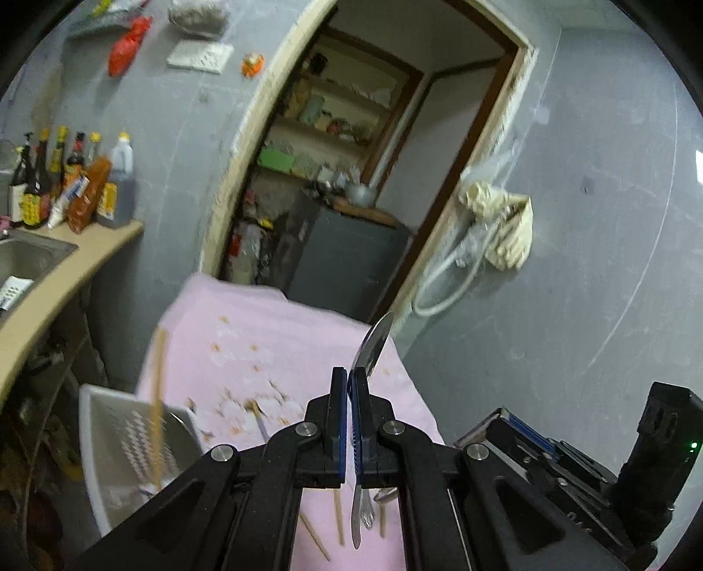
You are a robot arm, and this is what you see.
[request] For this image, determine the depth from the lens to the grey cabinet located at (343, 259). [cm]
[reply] ~126 cm
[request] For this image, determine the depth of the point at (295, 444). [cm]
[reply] ~7 cm
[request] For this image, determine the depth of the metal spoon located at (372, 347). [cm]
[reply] ~13 cm
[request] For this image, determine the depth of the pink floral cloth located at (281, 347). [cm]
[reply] ~46 cm
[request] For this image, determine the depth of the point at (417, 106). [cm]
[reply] ~153 cm
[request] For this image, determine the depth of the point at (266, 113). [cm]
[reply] ~58 cm
